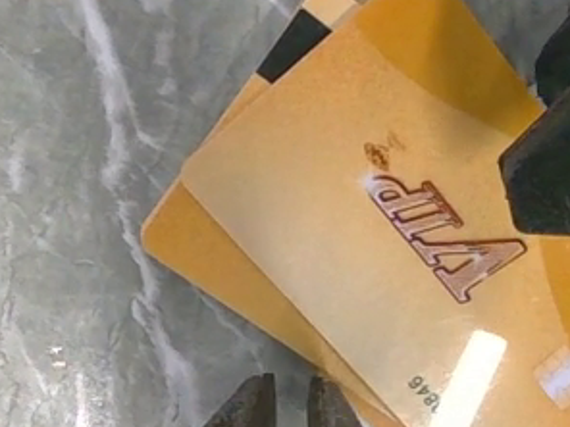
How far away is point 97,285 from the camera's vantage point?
15.0 cm

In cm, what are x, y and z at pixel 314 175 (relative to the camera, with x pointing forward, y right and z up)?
(14.1, 0.5, 0.6)

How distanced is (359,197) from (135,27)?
47 mm

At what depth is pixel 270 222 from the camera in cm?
14.2

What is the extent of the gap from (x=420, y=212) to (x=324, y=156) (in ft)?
0.063

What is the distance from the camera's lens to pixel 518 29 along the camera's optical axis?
0.484 ft

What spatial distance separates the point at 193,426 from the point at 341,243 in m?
0.046

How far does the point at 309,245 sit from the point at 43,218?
47 millimetres

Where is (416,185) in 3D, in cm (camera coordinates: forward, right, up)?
(14.2, 2.3, 0.5)

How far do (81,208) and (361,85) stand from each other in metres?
0.053

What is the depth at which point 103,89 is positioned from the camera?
0.144m

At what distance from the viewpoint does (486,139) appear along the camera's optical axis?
141mm

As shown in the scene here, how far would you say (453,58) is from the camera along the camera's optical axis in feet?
0.455

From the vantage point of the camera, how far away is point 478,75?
0.139m

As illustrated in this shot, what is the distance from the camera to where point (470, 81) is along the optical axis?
0.140m

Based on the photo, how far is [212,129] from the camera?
0.147m

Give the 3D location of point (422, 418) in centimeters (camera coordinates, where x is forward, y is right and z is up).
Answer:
(15.1, 2.6, -3.8)

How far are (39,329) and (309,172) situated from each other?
5.7 centimetres
